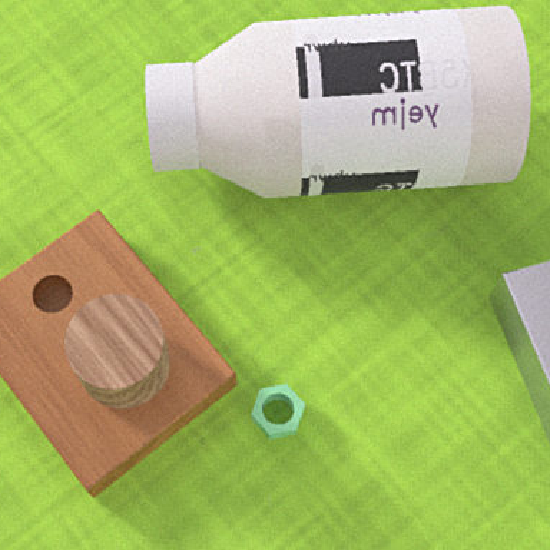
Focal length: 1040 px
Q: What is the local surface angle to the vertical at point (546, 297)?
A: 90 degrees
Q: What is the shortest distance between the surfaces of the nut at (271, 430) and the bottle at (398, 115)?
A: 52 millimeters
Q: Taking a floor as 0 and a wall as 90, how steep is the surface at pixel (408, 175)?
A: 85 degrees
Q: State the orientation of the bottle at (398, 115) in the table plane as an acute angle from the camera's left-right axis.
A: 4 degrees
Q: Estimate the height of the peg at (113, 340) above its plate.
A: 21 millimeters
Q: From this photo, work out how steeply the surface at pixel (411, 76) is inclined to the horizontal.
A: 15 degrees
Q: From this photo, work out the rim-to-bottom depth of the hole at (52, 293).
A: 8 millimeters
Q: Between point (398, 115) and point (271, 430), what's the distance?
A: 90 millimeters
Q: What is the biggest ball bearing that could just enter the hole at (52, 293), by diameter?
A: 11 millimeters
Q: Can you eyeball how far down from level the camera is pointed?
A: 69 degrees
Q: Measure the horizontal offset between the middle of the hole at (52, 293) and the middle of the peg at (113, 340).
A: 29 millimeters
